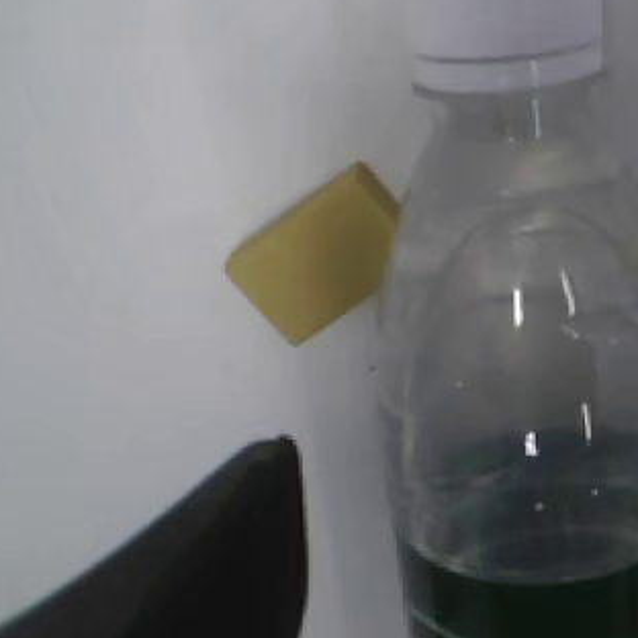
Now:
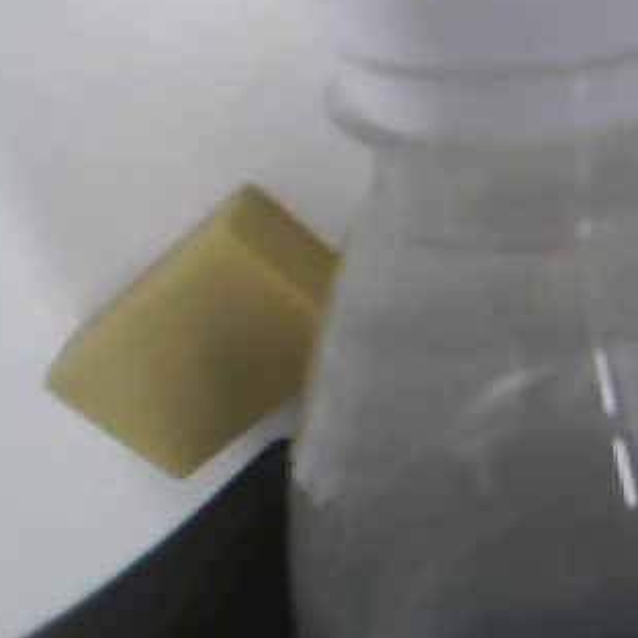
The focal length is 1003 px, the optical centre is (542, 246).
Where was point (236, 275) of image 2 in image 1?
[353, 208]
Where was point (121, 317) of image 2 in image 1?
[278, 232]
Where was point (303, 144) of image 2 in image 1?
[396, 137]
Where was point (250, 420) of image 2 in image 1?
[343, 310]
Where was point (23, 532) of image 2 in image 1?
[164, 400]
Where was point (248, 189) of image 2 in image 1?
[359, 164]
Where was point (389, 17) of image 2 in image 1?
[457, 65]
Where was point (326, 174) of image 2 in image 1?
[407, 157]
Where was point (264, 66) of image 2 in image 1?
[381, 89]
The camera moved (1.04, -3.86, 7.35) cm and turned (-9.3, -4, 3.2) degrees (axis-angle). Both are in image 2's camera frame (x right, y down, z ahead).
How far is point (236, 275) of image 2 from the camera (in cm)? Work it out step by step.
Same point in image 1: (353, 208)
Lens distortion: small
With the camera's turn undone = (353, 208) rotated by (9.3, 4, -3.2) degrees = (416, 53)
Shift in y = 53 − 275 = -222 px
Pixels from centre = 53 − 246 = -193 px
Depth = (focal length × move down − pixels from centre × move ahead) / shift = (1003 × (-3.86) − (-193) × 7.35) / (-222) = (-3871.58 − (-1418.55)) / (-222) = -2453.03 / (-222) = 11.0 cm
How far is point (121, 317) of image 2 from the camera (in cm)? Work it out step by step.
Same point in image 1: (278, 232)
Lens distortion: small
With the camera's turn undone = (278, 232) rotated by (9.3, 4, -3.2) degrees = (344, 82)
Shift in y = 82 − 317 = -235 px
Pixels from centre = 82 − 246 = -164 px
Depth = (focal length × move down − pixels from centre × move ahead) / shift = (1003 × (-3.86) − (-164) × 7.35) / (-235) = (-3871.58 − (-1205.4)) / (-235) = -2666.18 / (-235) = 11.3 cm
